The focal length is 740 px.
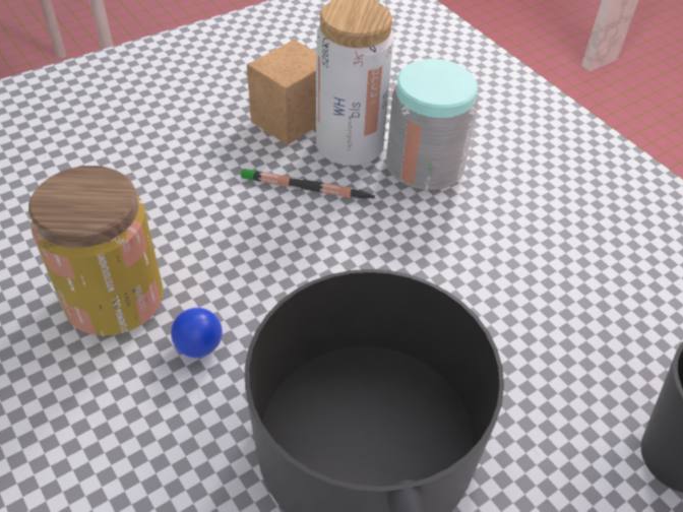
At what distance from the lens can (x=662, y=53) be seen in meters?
2.27

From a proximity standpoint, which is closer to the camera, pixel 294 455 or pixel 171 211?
pixel 294 455

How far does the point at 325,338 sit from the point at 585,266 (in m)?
0.26

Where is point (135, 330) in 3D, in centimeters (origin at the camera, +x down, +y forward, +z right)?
(6.1, 61.8, -16.8)

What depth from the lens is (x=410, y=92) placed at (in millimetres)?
670

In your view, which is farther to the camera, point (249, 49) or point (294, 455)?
point (249, 49)

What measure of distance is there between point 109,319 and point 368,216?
25.5 cm

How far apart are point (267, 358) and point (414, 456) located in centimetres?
13.0

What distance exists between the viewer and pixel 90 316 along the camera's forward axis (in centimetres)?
58.8

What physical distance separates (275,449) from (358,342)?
0.561 feet

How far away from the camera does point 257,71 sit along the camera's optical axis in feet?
2.43

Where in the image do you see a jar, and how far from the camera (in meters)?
[431, 124], 0.672 meters

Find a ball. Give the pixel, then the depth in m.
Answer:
[196, 332], 0.575 m

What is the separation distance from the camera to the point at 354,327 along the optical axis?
1.932 feet

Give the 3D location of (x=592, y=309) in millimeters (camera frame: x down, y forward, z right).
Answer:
(47, 646, 221)

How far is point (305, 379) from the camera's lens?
1.924 ft

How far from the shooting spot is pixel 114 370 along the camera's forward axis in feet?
1.94

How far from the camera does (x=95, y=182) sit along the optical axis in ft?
1.83

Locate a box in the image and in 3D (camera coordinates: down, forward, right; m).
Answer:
(284, 91), at (-0.160, 0.728, -0.056)

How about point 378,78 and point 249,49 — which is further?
point 249,49
